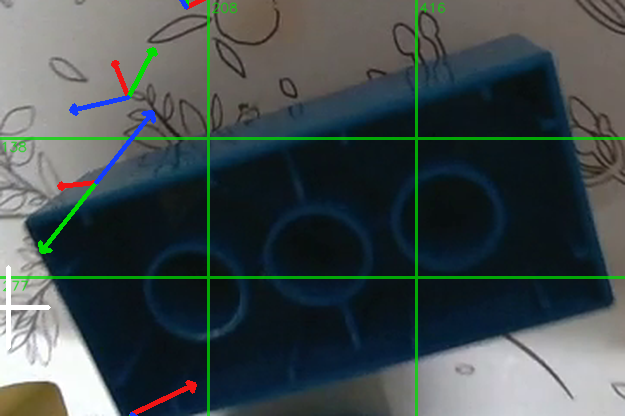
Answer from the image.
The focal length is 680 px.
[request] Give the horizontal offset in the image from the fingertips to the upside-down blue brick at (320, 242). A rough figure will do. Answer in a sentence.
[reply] The left/right displacement of the upside-down blue brick at (320, 242) relative to the tool tip is 4 mm left.
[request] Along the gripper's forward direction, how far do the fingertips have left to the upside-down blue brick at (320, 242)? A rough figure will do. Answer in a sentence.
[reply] Projected onto the approach axis, the distance from the fingertips to the upside-down blue brick at (320, 242) comes to 5 mm.
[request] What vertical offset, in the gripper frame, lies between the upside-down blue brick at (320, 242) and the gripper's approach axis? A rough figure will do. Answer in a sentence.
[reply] In the tool frame, the up-or-down offset from the tool line to the upside-down blue brick at (320, 242) is 24 mm up.
